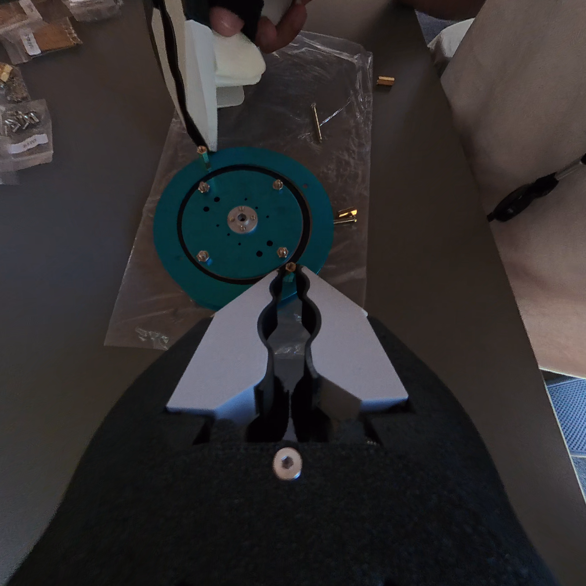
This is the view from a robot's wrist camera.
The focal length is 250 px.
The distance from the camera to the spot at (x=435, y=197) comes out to 0.210 meters.
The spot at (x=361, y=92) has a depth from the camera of 0.234 meters.
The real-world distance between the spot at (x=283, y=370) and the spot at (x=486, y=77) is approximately 0.292 meters.
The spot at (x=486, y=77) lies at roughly 0.206 meters from the camera.
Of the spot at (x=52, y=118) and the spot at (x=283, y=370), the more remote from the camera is the spot at (x=52, y=118).
